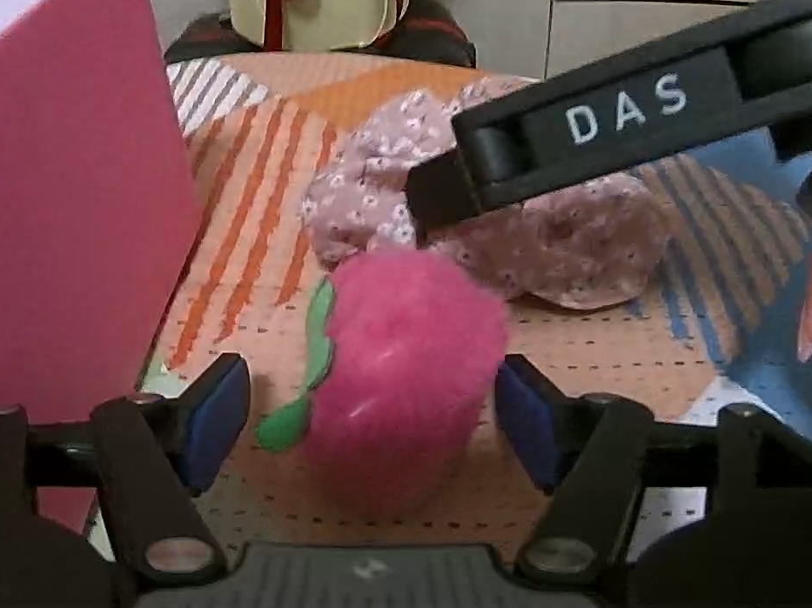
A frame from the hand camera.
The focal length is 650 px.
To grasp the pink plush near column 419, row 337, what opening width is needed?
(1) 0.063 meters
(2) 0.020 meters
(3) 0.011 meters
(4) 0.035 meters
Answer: 4
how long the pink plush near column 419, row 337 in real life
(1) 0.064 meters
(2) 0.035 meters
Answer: 1
